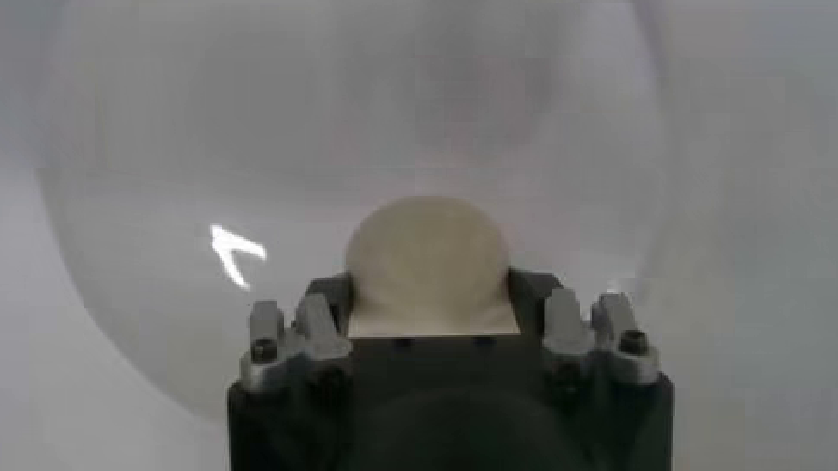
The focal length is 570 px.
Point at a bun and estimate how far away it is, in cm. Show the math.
Position in the image: (427, 265)
Edge pixels: (346, 268), (508, 263)
Span in the image = √((508 − 346)² + (268 − 263)²) = 162 px
Real span ≈ 6.3 cm
Depth = focal length × real span / span in the image = 570 × 6.3 / 162 = 22.2 cm
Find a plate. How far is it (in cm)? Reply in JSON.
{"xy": [210, 97], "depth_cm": 29.7}
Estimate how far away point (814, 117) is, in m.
0.328
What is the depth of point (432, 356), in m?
0.158
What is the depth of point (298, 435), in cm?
13.0
